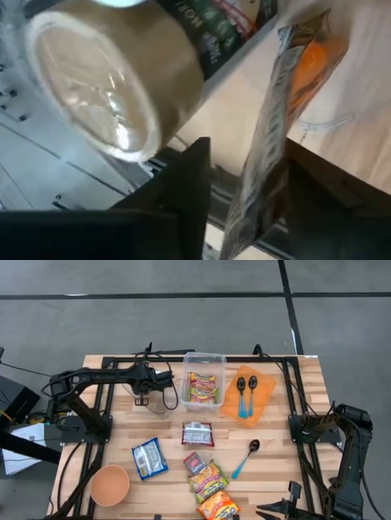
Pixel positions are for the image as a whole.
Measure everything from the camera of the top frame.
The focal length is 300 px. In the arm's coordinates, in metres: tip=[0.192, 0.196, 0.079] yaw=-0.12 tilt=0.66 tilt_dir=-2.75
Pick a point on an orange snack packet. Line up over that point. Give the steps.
Orange snack packet: at (276, 126)
Where the gripper would land: (325, 50)
Offset right in the image ≈ 0.016 m (measured parallel to the ground, though from here the point appears left of the landing spot)
Offset up in the image ≈ 0.030 m (measured parallel to the ground, though from here the point appears below the landing spot)
Image right, in the arm's axes = (cos(yaw), sin(yaw)) = (cos(-0.12), sin(-0.12)) = (0.993, -0.120)
Image up, in the arm's axes = (-sin(yaw), cos(yaw)) = (0.120, 0.993)
Move = offset right × image right + offset up × image up = 0.016 × (0.993, -0.120) + 0.030 × (0.120, 0.993) = (0.019, 0.028) m
New position = tip + move = (0.192, 0.196) + (0.019, 0.028) = (0.211, 0.224) m
Length of the move = √(0.019² + 0.028²) = 0.034 m
Lined up to begin with (within 0.02 m)? 0.034 ≥ 0.02, so no
